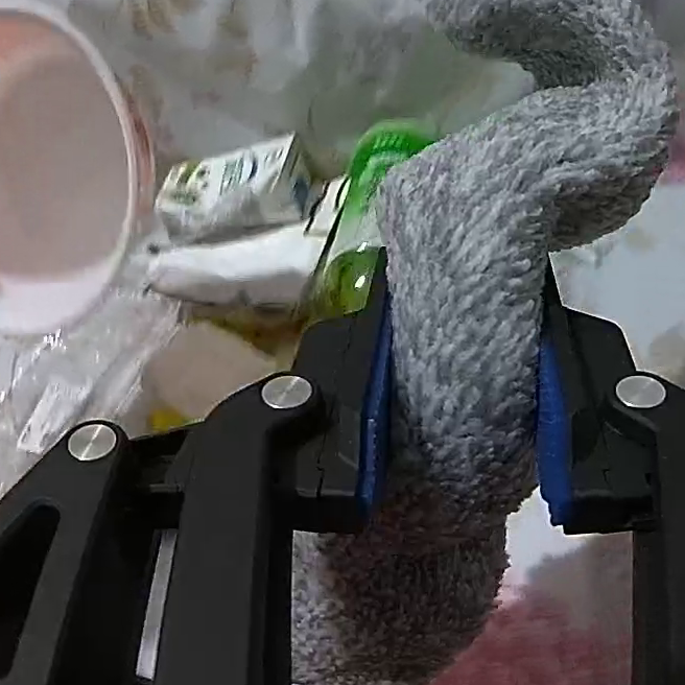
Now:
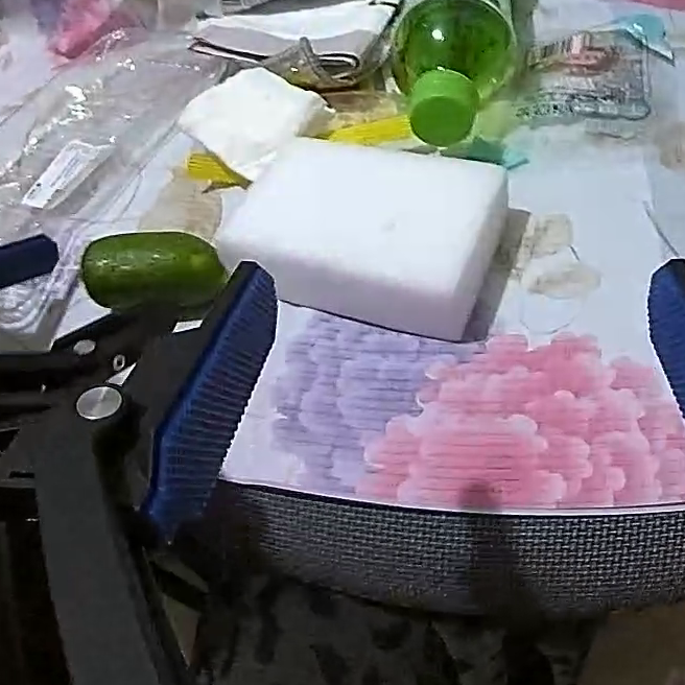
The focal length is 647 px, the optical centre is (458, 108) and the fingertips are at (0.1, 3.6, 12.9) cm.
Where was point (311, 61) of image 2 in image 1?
[250, 312]
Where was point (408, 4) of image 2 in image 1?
[334, 247]
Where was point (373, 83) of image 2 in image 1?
[310, 320]
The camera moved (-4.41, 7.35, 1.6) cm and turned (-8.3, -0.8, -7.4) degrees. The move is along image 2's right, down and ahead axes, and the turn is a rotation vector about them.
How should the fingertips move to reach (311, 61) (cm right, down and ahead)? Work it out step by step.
Match in image 1: (250, 312)
Lens distortion: too large to triangulate
Estimated depth ≈ 33.6 cm
Right of the camera ≈ -7.8 cm
Down from the camera ≈ -2.5 cm
From the fingertips = (right, down, depth) - fingertips = (-7.8, -2.5, 33.6) - (0.1, 3.6, 12.9) = (-7.9, -6.1, 20.7) cm
Between the fingers? no
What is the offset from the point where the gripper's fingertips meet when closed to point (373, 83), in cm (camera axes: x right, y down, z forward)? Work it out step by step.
Match in image 1: (310, 320)
Lens distortion: too large to triangulate
Estimated depth ≈ 36.3 cm
Right of the camera = (x - centre x) · depth / focal length = (373 - 458) · 36.3 / 647 = -4.8 cm
Down from the camera = (y - centre y) · depth / focal length = (83 - 108) · 36.3 / 647 = -1.4 cm
From the fingertips = (right, down, depth) - fingertips = (-4.8, -1.4, 36.3) - (0.1, 3.6, 12.9) = (-4.9, -5.0, 23.4) cm
Between the fingers? no
